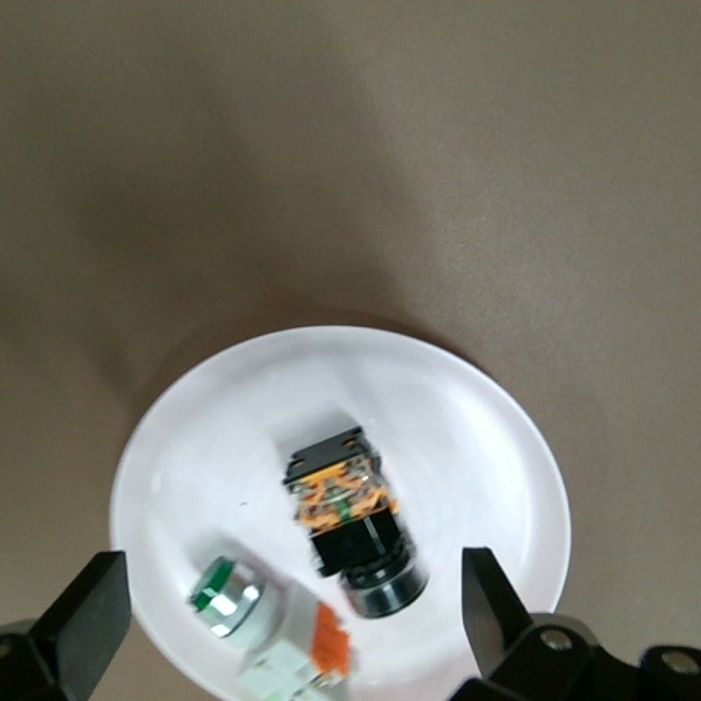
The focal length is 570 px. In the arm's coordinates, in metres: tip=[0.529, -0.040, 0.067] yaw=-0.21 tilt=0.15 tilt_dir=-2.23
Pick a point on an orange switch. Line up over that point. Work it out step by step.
Orange switch: at (351, 514)
Spot straight below the gripper: (309, 485)
Error right in the image ~ 0.014 m
Error up in the image ~ -0.010 m
Image right, in the arm's axes = (cos(yaw), sin(yaw)) = (cos(-0.21), sin(-0.21)) = (0.978, -0.208)
Image up, in the arm's axes = (-sin(yaw), cos(yaw)) = (0.208, 0.978)
Move = error right * image right + error up * image up = 0.014 * (0.978, -0.208) + (-0.010) * (0.208, 0.978) = (0.012, -0.013) m
New position = tip + move = (0.529, -0.040) + (0.012, -0.013) = (0.541, -0.053) m
Length of the move = sqrt(0.012**2 + (-0.013)**2) = 0.018 m
Already lined up (within 0.02 m)? 0.018 < 0.02, so yes
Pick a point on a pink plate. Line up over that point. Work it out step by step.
Pink plate: at (227, 422)
Spot straight below the gripper: (309, 485)
Error right in the image ~ -0.035 m
Error up in the image ~ 0.016 m
Image right, in the arm's axes = (cos(yaw), sin(yaw)) = (cos(-0.21), sin(-0.21)) = (0.978, -0.208)
Image up, in the arm's axes = (-sin(yaw), cos(yaw)) = (0.208, 0.978)
Move = error right * image right + error up * image up = -0.035 * (0.978, -0.208) + 0.016 * (0.208, 0.978) = (-0.031, 0.023) m
New position = tip + move = (0.529, -0.040) + (-0.031, 0.023) = (0.498, -0.017) m
Length of the move = sqrt((-0.031)**2 + 0.023**2) = 0.039 m
Already lined up (within 0.02 m)? 0.039 >= 0.02, so no
